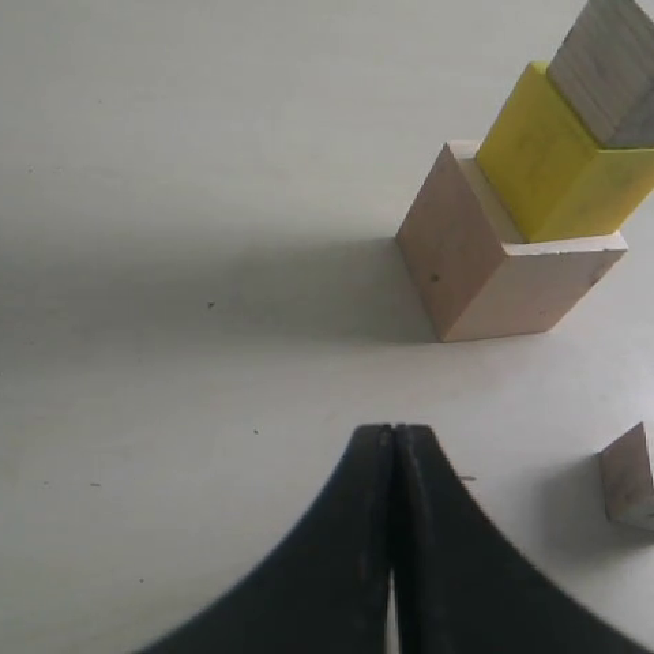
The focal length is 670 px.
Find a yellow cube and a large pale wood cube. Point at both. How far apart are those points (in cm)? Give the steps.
Yellow cube: pixel (566, 187), depth ≈ 29.9 cm
Large pale wood cube: pixel (487, 285), depth ≈ 33.3 cm
Gap in the image plane ≈ 5.3 cm
Depth gap = 33.3 - 29.9 = 3.4 cm
Distance = √(gap in the image plane² + depth gap²) = √(5.3² + 3.4²) = 6.3 cm
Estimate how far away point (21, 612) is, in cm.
23.5
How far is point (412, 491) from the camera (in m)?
0.092
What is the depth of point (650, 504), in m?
0.323
